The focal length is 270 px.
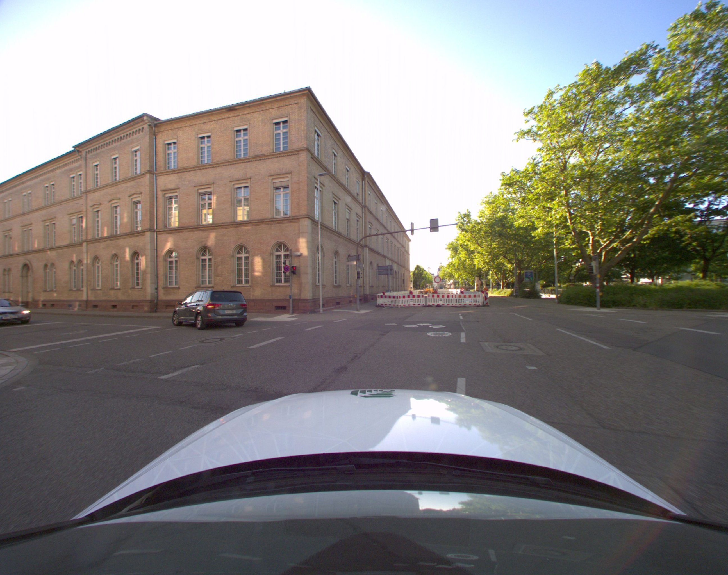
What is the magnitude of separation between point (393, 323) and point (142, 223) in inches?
810

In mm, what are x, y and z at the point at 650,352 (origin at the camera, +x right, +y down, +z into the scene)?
(6136, 1434, 5932)

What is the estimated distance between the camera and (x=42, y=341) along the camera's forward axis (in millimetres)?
9450

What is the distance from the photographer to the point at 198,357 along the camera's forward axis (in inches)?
250

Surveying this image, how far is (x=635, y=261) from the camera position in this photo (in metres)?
31.4

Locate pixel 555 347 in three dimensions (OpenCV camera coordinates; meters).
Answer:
(4.50, 1.46, 6.58)

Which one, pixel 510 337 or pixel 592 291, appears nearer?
pixel 510 337

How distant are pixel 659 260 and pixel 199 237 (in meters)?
43.6

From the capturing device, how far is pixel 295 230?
1703 centimetres

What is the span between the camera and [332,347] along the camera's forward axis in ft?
23.2

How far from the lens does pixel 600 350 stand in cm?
616

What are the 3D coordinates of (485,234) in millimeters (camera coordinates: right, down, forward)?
(16835, -7390, 39297)

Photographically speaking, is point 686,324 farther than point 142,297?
No

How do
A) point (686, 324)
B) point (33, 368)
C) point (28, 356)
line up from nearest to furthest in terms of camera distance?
1. point (33, 368)
2. point (28, 356)
3. point (686, 324)

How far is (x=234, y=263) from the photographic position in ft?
60.0

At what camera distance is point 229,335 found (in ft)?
30.4

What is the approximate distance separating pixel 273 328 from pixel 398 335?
5.13 meters

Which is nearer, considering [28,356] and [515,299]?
[28,356]

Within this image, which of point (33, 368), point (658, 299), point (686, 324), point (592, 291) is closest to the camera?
point (33, 368)

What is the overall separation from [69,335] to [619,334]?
62.5 ft

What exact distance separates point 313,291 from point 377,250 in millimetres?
18259

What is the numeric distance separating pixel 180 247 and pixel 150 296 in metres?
4.18

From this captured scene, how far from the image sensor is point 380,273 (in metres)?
32.4
